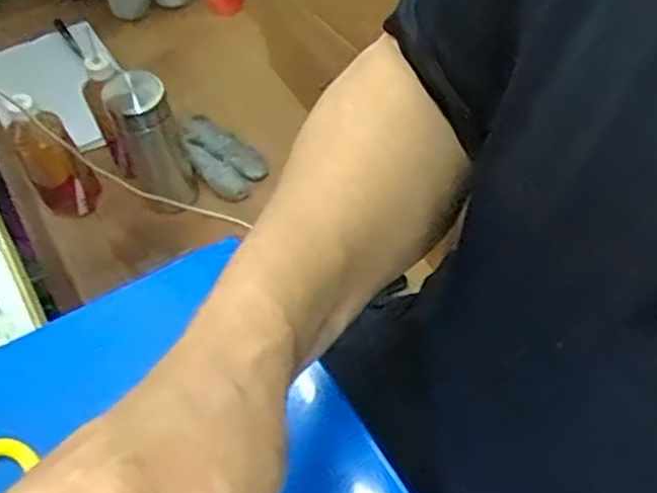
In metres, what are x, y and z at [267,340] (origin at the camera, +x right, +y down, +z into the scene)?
(-0.021, 0.033, 0.249)

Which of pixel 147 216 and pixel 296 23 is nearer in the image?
pixel 296 23

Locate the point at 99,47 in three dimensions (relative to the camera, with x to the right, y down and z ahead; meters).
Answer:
(-0.358, -0.316, 1.195)

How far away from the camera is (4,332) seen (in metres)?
0.474

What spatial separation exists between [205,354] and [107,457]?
0.046m

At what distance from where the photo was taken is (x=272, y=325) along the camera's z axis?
254 millimetres

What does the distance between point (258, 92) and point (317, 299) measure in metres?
0.927

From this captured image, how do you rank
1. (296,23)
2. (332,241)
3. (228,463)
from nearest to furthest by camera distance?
(228,463)
(332,241)
(296,23)

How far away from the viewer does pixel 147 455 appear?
206 millimetres

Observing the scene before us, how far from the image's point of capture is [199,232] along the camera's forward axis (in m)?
1.011

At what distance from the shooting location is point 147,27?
122.3 centimetres

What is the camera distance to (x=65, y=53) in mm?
1193

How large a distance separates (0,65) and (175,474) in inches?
42.68

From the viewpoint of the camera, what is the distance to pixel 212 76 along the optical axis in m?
1.119

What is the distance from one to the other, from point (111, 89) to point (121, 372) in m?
0.544

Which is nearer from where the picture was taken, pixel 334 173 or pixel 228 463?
pixel 228 463

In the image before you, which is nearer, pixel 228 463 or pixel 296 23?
pixel 228 463

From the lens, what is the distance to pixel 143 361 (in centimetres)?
44.0

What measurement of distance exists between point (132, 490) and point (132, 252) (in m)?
0.803

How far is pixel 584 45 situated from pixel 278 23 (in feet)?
1.854

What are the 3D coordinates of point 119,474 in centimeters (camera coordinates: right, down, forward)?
(-5.7, 6.3, 20.2)

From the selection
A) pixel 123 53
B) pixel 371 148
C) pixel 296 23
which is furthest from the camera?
pixel 123 53

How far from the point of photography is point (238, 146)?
105.9 centimetres
